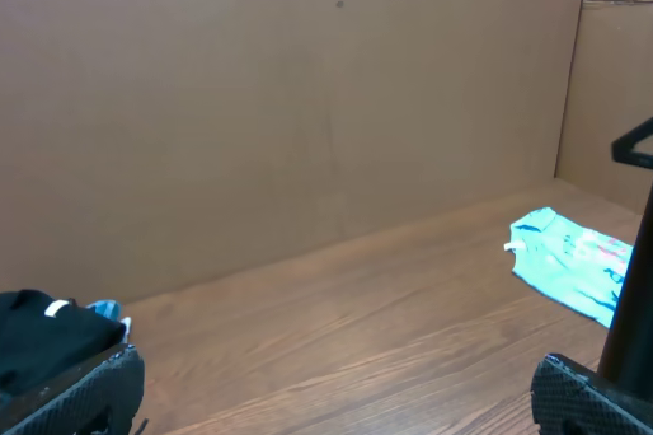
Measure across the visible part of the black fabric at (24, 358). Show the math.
Physical span ≈ 18.2 cm
Opposite edges: (11, 395), (47, 295)
Span in pixels = sqrt((47 - 11)^2 + (395 - 295)^2) = 106 px
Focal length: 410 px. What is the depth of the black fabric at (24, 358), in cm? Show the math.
Depth = focal length * physical span / span in pixels = 410 * 18.2 / 106 = 70.4 cm
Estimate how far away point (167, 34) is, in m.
0.716
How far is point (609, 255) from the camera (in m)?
0.882
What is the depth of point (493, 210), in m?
1.097
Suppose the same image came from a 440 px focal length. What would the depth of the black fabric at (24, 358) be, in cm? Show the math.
Depth = focal length * physical span / span in pixels = 440 * 18.2 / 106 = 75.5 cm
